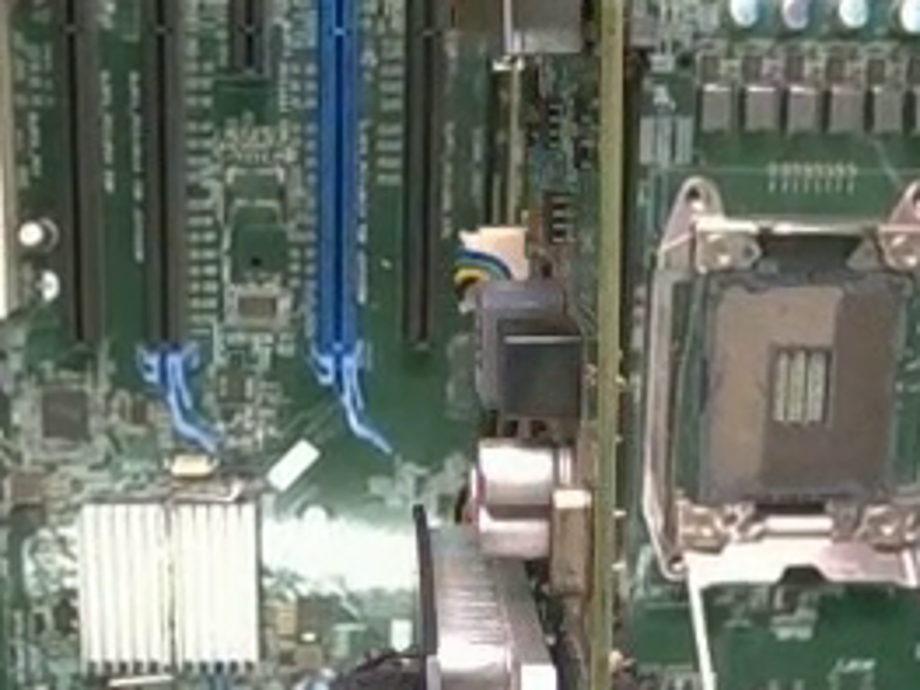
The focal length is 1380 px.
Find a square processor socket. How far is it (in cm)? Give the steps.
Position in the image: (799, 348)
Edges: (794, 507), (806, 273)
Size in the image = sqrt((806 - 794)^2 + (507 - 273)^2) = 234 px
Physical size: about 6.0 cm
Depth = focal length * physical size / size in the image = 1380 * 6.0 / 234 = 35.4 cm
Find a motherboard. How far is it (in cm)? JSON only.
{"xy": [215, 194], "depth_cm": 32.9}
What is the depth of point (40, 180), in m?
0.326
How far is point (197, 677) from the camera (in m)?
0.349
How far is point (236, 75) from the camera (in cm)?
32.4
